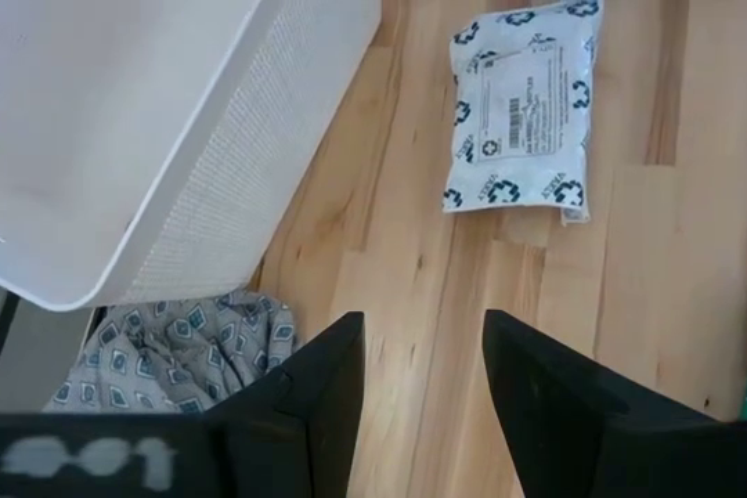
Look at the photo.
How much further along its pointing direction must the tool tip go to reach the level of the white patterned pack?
About 10.8 in, forward only.
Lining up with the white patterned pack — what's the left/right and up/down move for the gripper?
Go 3.8 in to the right and 1.7 in up.
